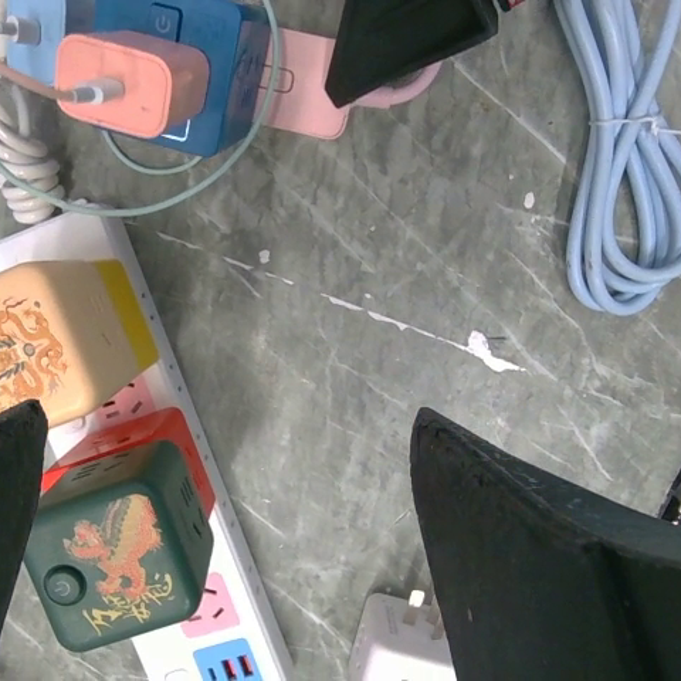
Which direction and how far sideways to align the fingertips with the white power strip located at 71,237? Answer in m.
Left 0.091 metres.
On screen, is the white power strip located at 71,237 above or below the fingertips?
Above.
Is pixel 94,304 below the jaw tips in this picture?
No.
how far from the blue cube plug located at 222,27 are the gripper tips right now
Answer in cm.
15.8 centimetres.
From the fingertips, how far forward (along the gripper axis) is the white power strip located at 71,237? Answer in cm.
16.5 centimetres.
